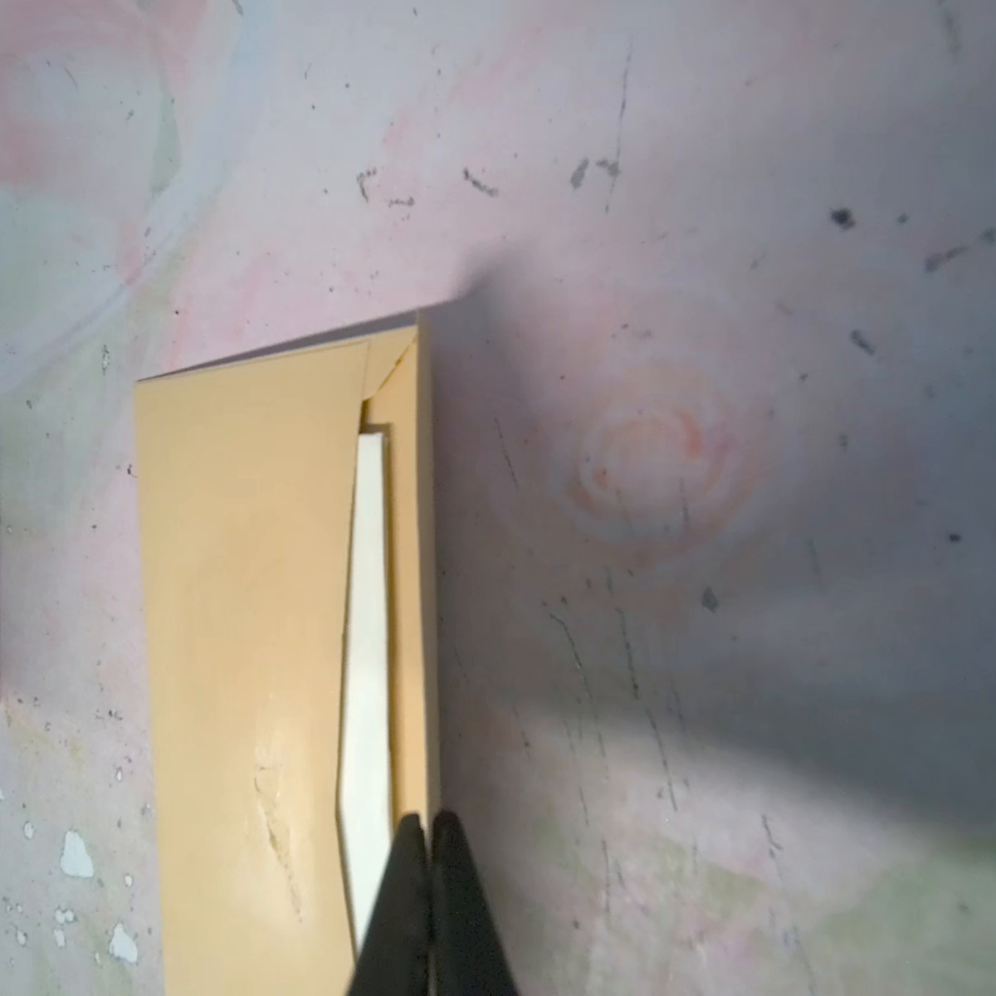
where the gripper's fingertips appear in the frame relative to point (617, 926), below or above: Above.
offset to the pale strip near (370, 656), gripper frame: Left 11 mm, up 0 mm, forward 45 mm.
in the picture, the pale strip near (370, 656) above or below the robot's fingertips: Above.
